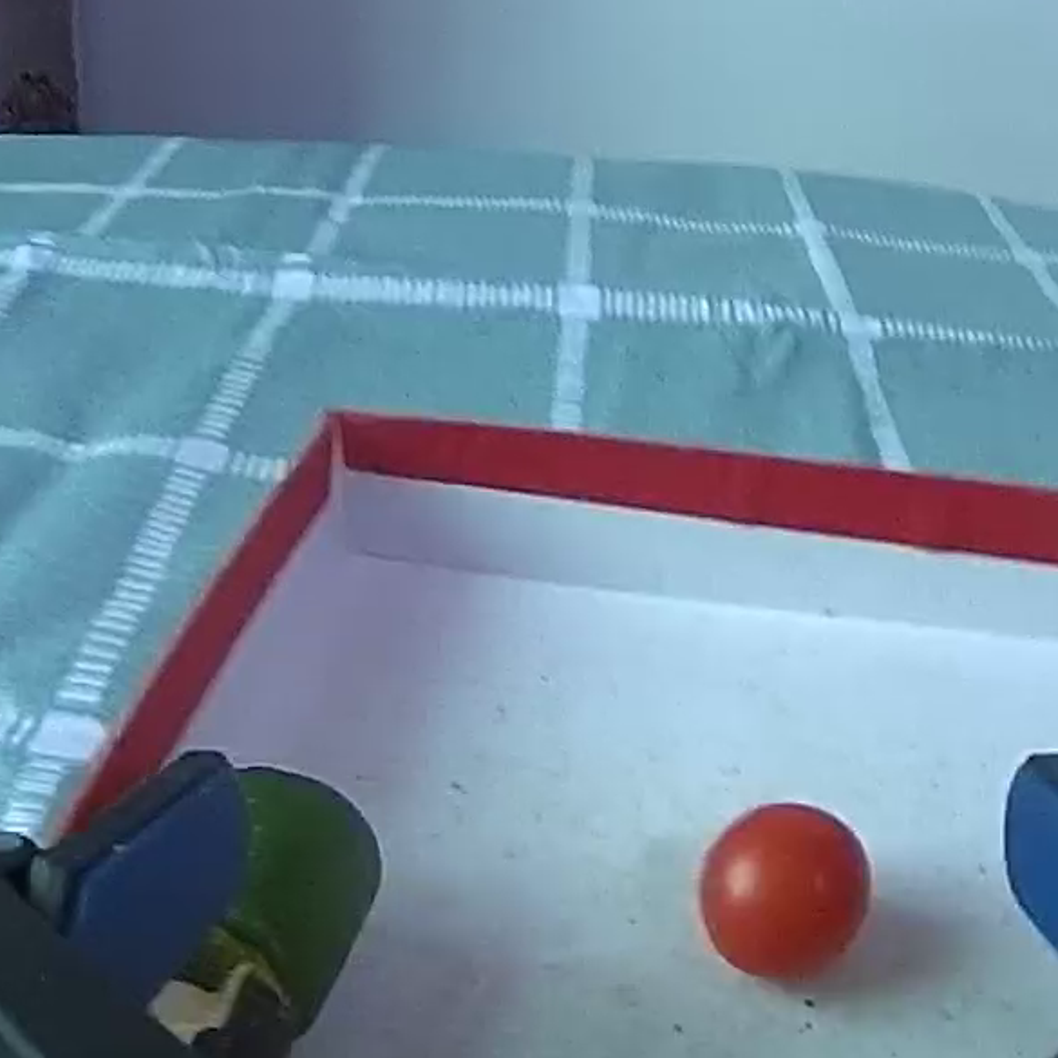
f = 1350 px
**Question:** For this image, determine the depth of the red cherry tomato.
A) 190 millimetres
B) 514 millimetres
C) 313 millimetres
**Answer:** A

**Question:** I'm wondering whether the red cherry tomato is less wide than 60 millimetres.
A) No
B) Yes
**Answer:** B

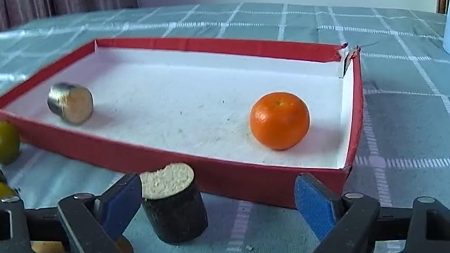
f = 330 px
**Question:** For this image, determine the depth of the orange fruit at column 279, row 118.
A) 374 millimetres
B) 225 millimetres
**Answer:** B

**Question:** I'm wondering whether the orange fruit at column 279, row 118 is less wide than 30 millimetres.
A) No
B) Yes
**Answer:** A

